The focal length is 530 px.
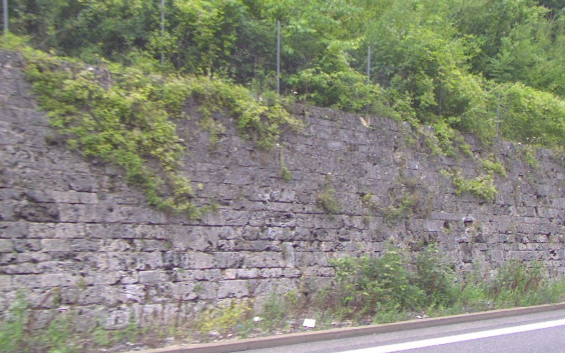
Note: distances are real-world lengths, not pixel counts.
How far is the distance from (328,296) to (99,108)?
4532 millimetres

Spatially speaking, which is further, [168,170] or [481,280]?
[481,280]

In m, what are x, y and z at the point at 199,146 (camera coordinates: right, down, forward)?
(-1.35, -0.46, 8.55)

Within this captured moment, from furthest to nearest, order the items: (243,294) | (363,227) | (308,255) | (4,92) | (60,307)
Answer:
1. (363,227)
2. (308,255)
3. (243,294)
4. (4,92)
5. (60,307)

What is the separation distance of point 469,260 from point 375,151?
10.9 ft

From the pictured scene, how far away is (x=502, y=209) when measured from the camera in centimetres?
1369

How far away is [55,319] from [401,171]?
7.75m

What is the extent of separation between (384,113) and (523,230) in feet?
16.7

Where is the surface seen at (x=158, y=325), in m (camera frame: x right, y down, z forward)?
(-1.69, 1.95, 6.97)

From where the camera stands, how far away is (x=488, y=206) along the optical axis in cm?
1337

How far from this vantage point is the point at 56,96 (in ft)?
23.9

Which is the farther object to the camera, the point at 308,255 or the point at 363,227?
the point at 363,227

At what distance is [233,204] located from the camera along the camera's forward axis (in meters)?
8.62

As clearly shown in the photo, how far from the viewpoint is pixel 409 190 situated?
37.7ft

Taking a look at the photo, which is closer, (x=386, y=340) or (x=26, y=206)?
(x=26, y=206)

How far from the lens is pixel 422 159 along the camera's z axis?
1220cm

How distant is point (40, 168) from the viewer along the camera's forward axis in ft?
22.5

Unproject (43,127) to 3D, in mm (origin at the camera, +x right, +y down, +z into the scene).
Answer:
(-3255, -649, 7006)

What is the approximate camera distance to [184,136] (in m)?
8.37

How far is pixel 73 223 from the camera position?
22.6 feet

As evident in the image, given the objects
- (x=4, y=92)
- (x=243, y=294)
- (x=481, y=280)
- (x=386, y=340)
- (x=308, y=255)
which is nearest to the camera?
(x=4, y=92)

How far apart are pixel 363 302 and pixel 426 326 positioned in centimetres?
106

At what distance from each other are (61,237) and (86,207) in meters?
0.55
